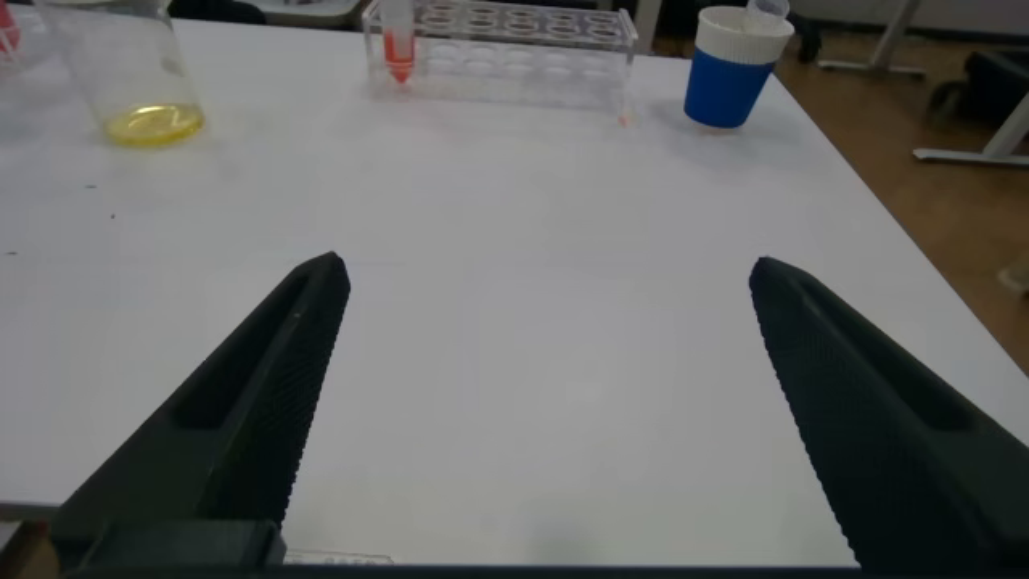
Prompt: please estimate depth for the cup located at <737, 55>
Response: 17 inches.

